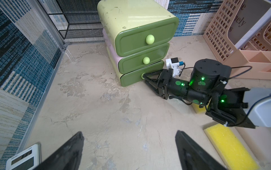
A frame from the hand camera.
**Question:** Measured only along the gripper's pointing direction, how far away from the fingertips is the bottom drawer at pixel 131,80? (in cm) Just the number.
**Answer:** 28.3

